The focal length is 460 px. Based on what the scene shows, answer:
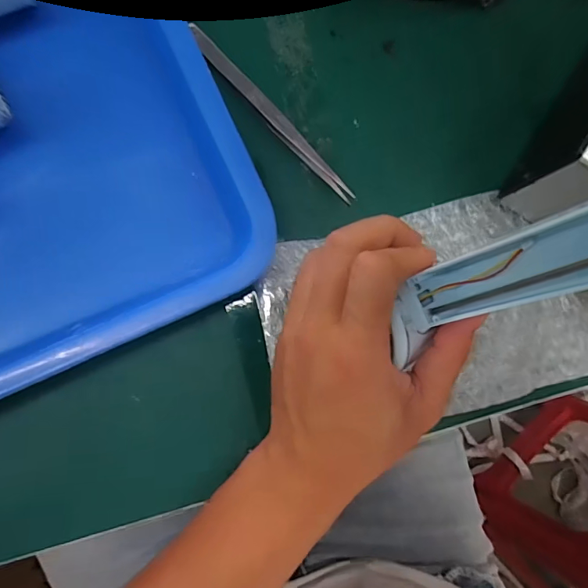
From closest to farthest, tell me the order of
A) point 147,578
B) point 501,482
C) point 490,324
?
1. point 147,578
2. point 490,324
3. point 501,482

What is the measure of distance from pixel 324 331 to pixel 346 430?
4.5 centimetres

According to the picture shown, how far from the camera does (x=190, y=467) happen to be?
0.856 ft

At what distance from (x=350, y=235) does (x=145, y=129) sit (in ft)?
0.505

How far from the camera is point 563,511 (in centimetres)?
100.1

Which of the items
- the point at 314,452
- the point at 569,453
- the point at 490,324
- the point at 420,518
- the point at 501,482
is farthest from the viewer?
the point at 569,453

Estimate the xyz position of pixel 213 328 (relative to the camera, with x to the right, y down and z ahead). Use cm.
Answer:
(-4.7, 2.0, 26.8)

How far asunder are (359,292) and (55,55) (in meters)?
0.229

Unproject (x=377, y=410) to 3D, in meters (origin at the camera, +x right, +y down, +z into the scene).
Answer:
(0.036, 0.051, 0.198)

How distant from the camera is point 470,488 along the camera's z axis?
0.457 metres

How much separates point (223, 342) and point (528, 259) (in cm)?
16.5

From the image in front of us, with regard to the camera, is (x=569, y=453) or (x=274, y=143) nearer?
(x=274, y=143)

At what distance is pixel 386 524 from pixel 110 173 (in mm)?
376

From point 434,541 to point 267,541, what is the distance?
24.7cm

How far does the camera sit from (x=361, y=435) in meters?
0.203

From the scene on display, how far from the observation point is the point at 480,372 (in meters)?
0.273

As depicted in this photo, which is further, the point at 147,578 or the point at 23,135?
the point at 23,135

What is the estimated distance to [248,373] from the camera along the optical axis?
10.49 inches

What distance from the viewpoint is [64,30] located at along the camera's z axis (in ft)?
0.862

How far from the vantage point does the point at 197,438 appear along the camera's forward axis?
0.262 m

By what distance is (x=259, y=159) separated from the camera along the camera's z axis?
0.282 m

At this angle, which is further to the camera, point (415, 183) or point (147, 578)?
point (415, 183)

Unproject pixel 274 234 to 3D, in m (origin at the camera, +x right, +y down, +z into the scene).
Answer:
(-0.011, -0.032, 0.245)
